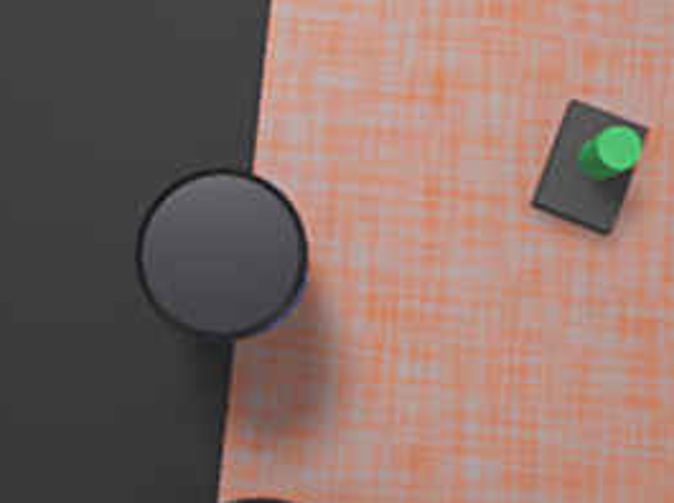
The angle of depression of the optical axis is 85°.
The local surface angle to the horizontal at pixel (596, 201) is 0°.
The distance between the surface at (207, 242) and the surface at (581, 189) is 21.5 cm.
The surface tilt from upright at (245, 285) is 90°.
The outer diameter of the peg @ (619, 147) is 2.2 cm.
